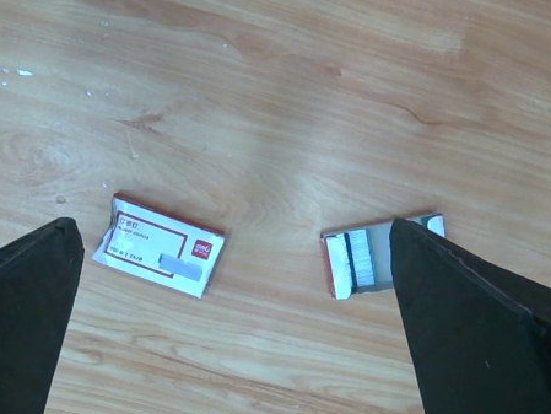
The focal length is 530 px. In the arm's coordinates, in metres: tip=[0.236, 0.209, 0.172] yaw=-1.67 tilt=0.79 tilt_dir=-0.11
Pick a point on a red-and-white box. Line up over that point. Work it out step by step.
Red-and-white box: pixel (156, 246)
Going straight down, the gripper lands at: (227, 176)
Offset right in the image ≈ -0.041 m
Offset up in the image ≈ -0.038 m
Image right, in the arm's axes = (cos(yaw), sin(yaw)) = (cos(-1.67), sin(-1.67)) = (-0.099, -0.995)
Image up, in the arm's axes = (-sin(yaw), cos(yaw)) = (0.995, -0.099)
Move = offset right * image right + offset up * image up = -0.041 * (-0.099, -0.995) + (-0.038) * (0.995, -0.099) = (-0.034, 0.045) m
Target = tip + move = (0.236, 0.209) + (-0.034, 0.045) = (0.202, 0.254) m
Length of the move = sqrt((-0.034)^2 + 0.045^2) = 0.056 m
Already lined up (within 0.02 m)? 0.056 >= 0.02, so no
